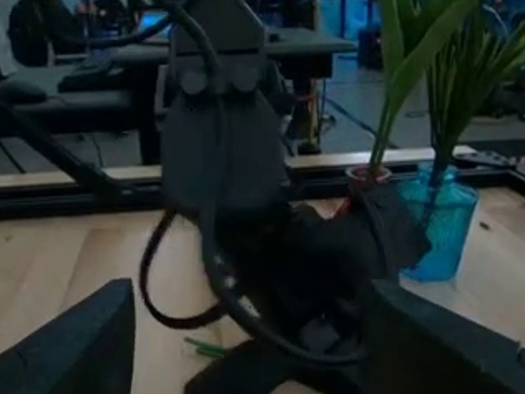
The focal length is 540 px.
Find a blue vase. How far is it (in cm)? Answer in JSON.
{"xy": [439, 203], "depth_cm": 46.0}
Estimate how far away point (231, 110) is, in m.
0.263
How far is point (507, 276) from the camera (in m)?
0.479
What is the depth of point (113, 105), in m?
1.012
